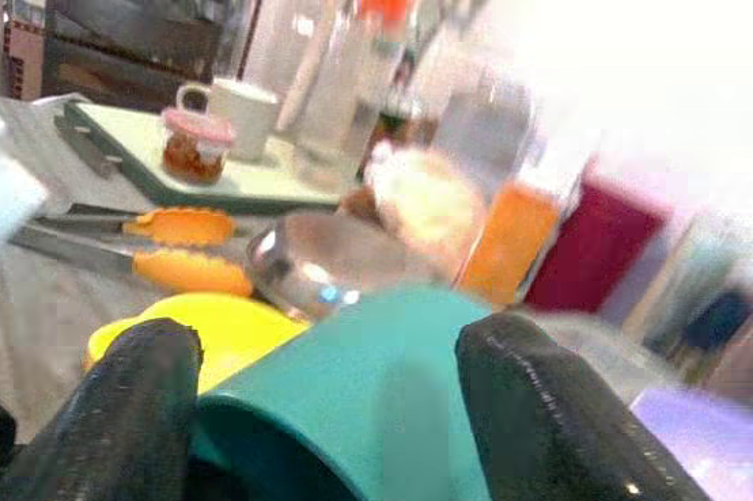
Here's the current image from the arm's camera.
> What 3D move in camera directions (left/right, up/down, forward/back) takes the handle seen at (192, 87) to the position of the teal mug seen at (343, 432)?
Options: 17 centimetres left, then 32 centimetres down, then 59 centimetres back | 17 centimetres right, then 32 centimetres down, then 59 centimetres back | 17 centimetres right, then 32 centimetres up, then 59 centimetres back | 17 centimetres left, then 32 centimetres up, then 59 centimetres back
17 centimetres right, then 32 centimetres down, then 59 centimetres back
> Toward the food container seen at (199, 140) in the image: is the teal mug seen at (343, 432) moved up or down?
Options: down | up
up
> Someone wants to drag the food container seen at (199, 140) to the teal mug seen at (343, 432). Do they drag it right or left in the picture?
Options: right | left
right
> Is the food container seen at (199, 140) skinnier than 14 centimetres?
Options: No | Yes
Yes
